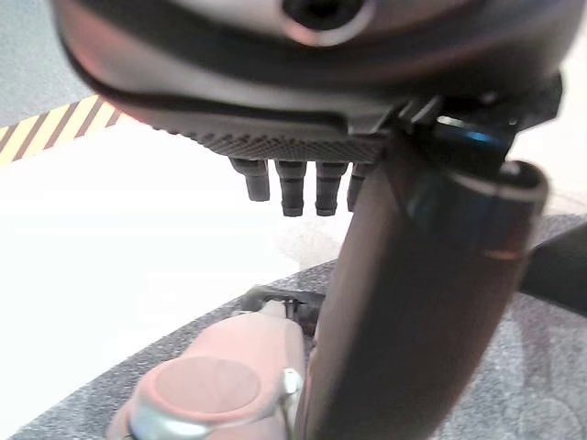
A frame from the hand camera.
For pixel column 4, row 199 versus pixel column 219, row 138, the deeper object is pixel column 4, row 199.
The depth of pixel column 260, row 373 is 183 mm.
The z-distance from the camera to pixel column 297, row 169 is 181 mm.
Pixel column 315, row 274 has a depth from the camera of 529 mm.
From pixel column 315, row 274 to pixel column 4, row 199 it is 639 mm.
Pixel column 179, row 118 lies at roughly 65 mm from the camera.
